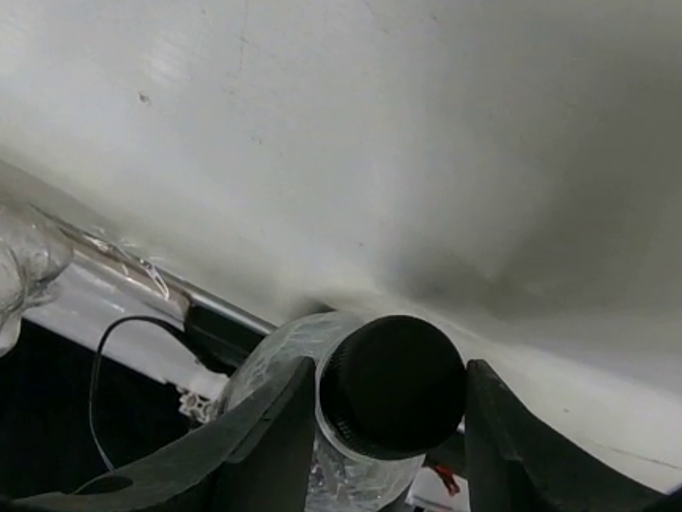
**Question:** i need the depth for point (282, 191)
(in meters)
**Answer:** 0.137 meters from the camera.

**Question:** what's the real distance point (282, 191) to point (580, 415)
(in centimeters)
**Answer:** Somewhere around 11.9 centimeters.

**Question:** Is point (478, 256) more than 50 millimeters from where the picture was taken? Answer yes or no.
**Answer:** yes

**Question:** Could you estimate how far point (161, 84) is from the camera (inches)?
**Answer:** I'd estimate 4.7 inches.

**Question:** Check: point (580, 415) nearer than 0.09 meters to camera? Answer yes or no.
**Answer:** no

